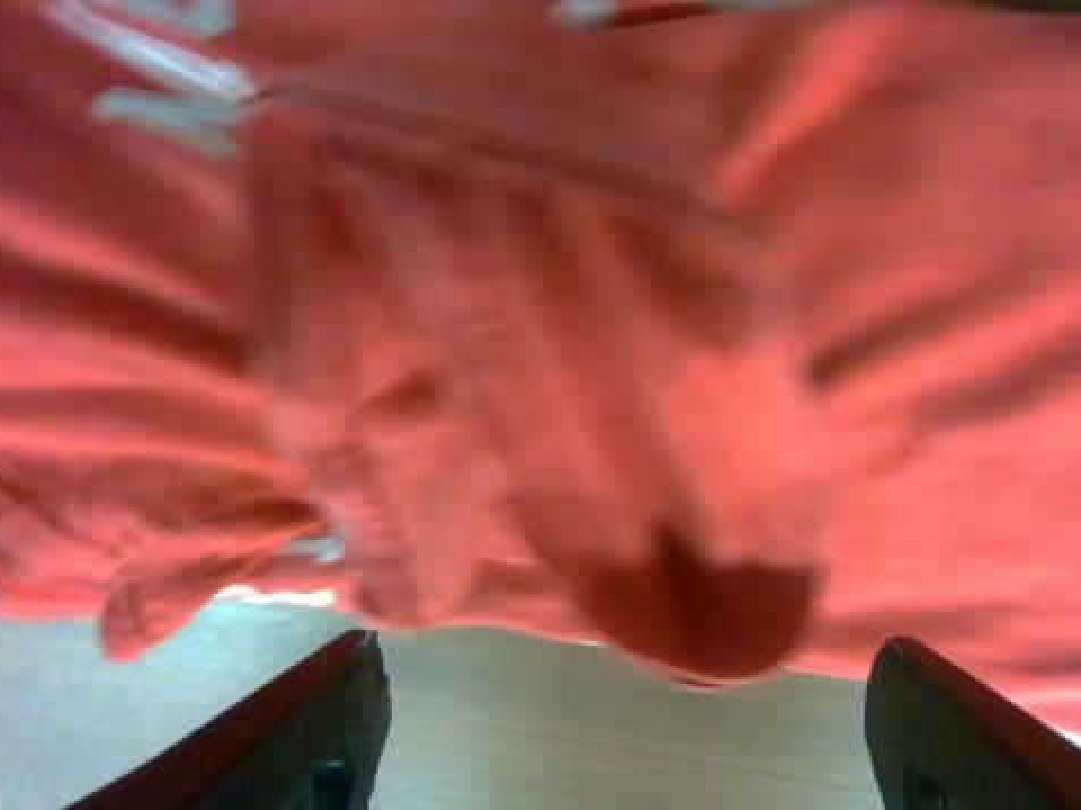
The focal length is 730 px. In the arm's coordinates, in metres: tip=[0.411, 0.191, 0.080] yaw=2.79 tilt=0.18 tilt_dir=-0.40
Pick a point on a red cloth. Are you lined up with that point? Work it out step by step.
Red cloth: at (791, 442)
Going straight down, the gripper lands at: (693, 414)
Offset right in the image ≈ 0.023 m
Offset up in the image ≈ -0.003 m
Image right, in the arm's axes = (cos(yaw), sin(yaw)) = (cos(2.79), sin(2.79)) = (-0.939, 0.344)
Image up, in the arm's axes = (-sin(yaw), cos(yaw)) = (-0.344, -0.939)
Move = offset right · image right + offset up · image up = 0.023 · (-0.939, 0.344) + (-0.003) · (-0.344, -0.939) = (-0.021, 0.011) m
Goal = tip + move = (0.411, 0.191) + (-0.021, 0.011) = (0.390, 0.202) m
Distance to move = √((-0.021)² + 0.011²) = 0.024 m
Lined up (within 0.02 m)? 0.024 ≥ 0.02, so no
